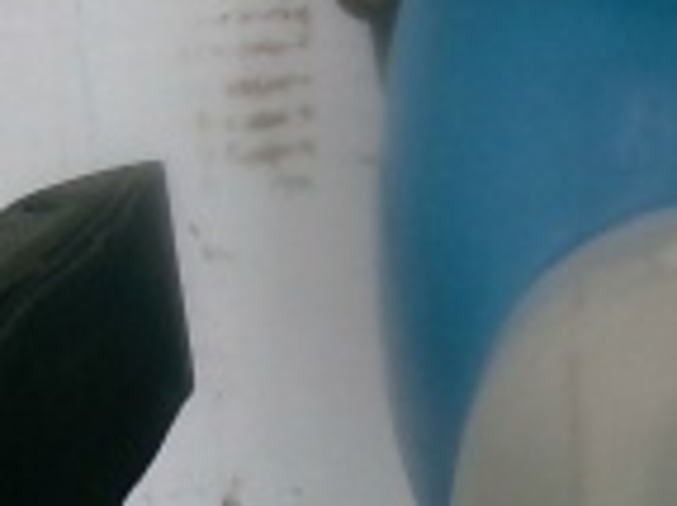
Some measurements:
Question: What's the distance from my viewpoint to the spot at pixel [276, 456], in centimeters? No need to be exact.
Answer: 37 cm

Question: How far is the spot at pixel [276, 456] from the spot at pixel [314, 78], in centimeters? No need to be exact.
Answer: 13 cm

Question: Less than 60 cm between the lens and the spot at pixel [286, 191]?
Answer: yes

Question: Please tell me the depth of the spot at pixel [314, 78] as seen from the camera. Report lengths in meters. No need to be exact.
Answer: 0.34 m

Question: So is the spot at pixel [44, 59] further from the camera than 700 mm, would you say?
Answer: no

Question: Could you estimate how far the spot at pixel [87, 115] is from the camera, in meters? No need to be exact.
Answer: 0.36 m

